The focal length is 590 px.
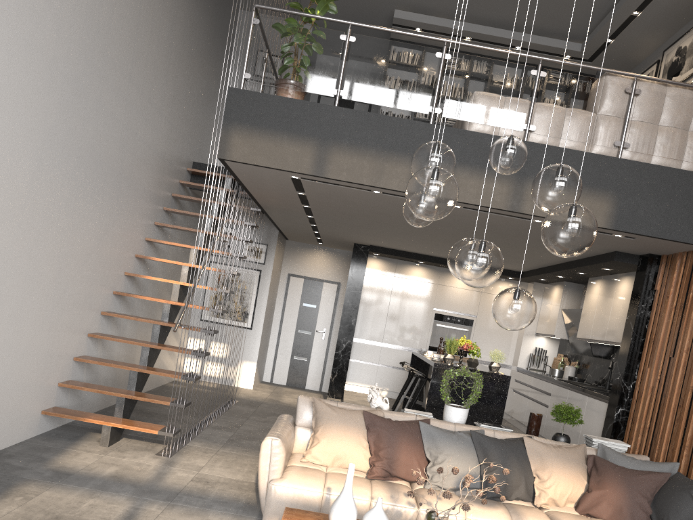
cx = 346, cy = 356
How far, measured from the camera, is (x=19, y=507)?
3681 millimetres

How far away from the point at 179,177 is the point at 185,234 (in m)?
0.98

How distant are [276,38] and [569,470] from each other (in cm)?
429

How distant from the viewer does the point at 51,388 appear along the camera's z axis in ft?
17.5

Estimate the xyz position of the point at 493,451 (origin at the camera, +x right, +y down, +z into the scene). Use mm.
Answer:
(1113, 722, 4480)

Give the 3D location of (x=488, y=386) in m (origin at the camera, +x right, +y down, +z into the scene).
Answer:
(1.64, 0.35, 6.81)

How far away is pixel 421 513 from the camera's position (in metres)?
3.98

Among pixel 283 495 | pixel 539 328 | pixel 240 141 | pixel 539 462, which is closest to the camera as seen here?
pixel 283 495

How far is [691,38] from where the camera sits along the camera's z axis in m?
7.05

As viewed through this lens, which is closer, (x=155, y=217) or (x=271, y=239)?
(x=155, y=217)

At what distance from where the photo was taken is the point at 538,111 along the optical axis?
5111mm

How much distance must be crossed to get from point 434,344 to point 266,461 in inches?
248

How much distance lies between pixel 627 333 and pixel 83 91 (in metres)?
5.57

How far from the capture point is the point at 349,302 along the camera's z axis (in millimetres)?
9547

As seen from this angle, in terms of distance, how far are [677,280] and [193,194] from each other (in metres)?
6.37

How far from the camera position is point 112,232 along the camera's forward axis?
606cm

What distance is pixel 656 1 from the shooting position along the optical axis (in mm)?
6939

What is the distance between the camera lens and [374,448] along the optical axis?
447cm

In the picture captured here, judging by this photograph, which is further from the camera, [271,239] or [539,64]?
[271,239]

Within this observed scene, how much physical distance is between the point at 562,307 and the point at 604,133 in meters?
3.91

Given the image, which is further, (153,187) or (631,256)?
(153,187)

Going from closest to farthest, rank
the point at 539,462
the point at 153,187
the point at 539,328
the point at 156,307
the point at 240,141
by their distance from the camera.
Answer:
the point at 539,462
the point at 240,141
the point at 153,187
the point at 156,307
the point at 539,328

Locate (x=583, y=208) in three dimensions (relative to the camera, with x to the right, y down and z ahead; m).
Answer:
(1.03, -0.64, 2.57)
